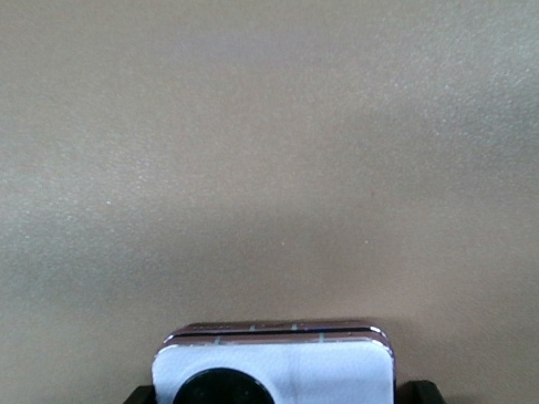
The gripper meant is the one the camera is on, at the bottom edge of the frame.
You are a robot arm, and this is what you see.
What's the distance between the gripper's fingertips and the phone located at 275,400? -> 4.0 centimetres
